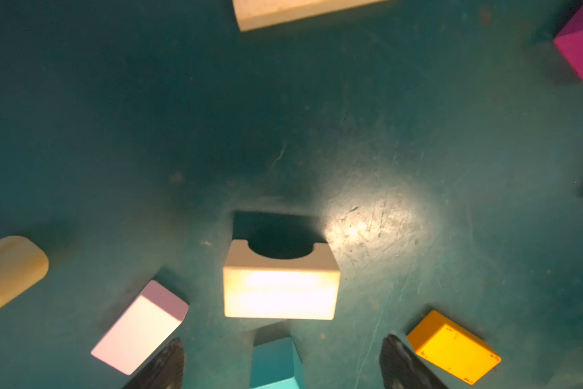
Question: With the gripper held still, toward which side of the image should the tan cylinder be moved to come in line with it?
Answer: right

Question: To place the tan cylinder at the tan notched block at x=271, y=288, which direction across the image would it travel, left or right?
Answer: right

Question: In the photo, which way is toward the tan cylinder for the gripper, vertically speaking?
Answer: up

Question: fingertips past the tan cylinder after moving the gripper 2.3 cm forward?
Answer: nope

